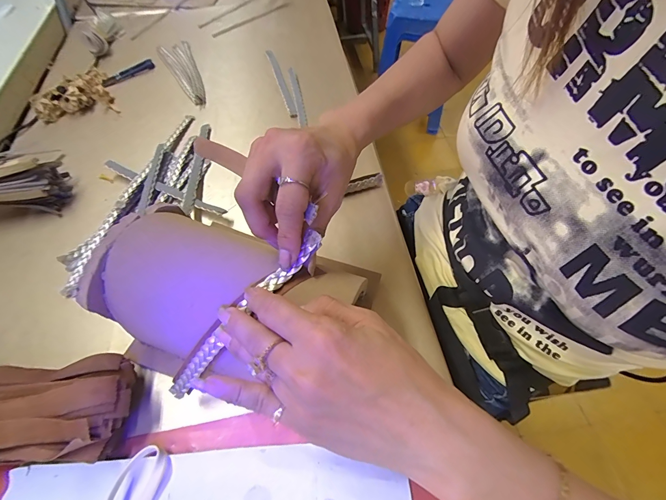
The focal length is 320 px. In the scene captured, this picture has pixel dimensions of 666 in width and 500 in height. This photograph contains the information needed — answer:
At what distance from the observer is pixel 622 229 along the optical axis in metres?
0.16

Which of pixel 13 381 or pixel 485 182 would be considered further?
pixel 13 381

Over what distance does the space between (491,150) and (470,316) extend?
189 mm

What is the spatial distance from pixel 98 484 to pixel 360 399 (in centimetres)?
25.1

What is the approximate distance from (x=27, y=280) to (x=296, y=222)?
0.36 meters

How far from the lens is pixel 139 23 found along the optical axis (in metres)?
0.66

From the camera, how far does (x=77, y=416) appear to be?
0.800 feet

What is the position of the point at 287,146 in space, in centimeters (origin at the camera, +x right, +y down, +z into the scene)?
(-3.0, -6.7, 21.0)

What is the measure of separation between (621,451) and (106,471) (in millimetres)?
1220

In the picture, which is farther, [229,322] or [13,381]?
[13,381]

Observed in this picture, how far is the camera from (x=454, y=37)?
318 millimetres

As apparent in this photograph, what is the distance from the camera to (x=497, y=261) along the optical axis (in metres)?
0.29

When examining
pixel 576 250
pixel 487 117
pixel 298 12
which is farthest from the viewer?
pixel 298 12

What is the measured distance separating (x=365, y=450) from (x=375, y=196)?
0.30 m

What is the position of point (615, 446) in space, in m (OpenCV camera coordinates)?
(0.786, 0.547, 0.901)

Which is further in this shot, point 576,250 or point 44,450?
point 44,450

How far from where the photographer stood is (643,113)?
150mm

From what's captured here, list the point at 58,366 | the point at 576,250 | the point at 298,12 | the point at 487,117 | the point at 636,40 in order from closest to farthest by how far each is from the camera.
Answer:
the point at 636,40 < the point at 576,250 < the point at 487,117 < the point at 58,366 < the point at 298,12

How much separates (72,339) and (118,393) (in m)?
0.13

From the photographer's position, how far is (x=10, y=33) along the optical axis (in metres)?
0.67

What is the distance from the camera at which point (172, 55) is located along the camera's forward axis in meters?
0.59

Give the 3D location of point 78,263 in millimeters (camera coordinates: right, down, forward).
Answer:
(-284, 15, 361)

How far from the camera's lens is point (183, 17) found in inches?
26.20
